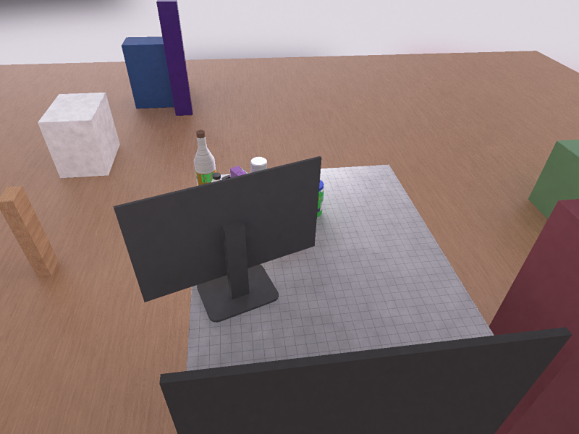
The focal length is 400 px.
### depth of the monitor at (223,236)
42 inches

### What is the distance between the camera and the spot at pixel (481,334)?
45 inches

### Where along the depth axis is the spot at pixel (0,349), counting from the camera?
80 inches

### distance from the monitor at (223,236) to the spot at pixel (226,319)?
10 inches

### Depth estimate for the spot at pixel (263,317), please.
46 inches

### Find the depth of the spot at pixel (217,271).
45 inches

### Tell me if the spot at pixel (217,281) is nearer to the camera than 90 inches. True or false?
true

